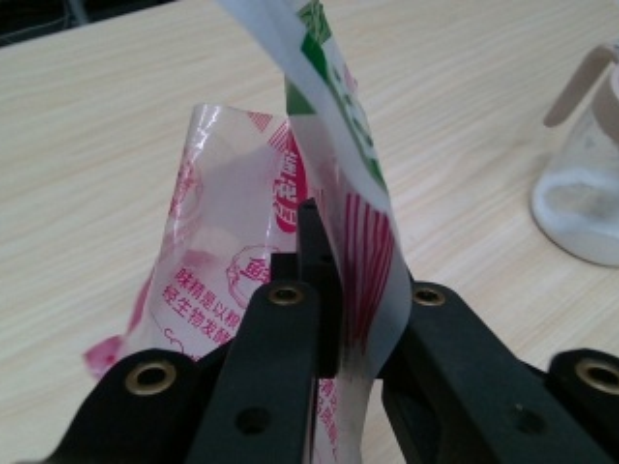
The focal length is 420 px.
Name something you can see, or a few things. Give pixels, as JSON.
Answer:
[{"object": "packet", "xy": [320, 194]}]

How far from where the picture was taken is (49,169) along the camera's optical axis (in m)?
0.289

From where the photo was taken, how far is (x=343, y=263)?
0.080 m

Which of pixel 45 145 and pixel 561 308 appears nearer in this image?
pixel 561 308

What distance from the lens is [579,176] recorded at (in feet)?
0.758

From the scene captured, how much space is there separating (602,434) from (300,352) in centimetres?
3.9

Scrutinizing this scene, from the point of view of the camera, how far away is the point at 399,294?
0.233ft

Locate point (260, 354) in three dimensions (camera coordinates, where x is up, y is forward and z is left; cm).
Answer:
(-1.8, 6.2, 0.7)

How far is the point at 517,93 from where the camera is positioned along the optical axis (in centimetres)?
35.7

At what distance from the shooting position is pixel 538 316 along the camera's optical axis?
0.234 metres

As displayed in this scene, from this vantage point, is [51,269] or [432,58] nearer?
[51,269]

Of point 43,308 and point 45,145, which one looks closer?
point 43,308

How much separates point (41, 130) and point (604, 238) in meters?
0.385

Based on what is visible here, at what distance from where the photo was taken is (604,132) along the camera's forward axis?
0.210m

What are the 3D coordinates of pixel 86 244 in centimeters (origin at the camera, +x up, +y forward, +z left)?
(-0.8, 25.3, 13.6)

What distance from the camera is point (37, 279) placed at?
0.779 ft

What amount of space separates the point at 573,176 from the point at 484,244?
61 millimetres

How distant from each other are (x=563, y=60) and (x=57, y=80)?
0.453m
